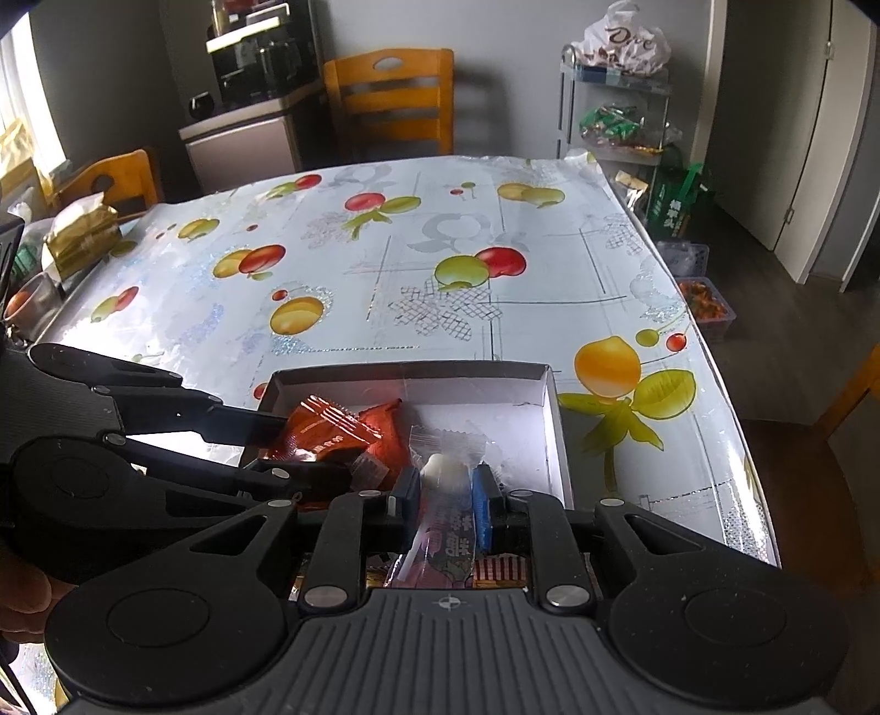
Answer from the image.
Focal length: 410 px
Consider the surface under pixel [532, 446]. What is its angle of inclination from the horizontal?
1°
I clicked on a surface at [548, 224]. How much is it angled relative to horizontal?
0°
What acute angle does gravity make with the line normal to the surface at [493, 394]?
71°
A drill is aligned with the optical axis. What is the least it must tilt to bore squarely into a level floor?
42°
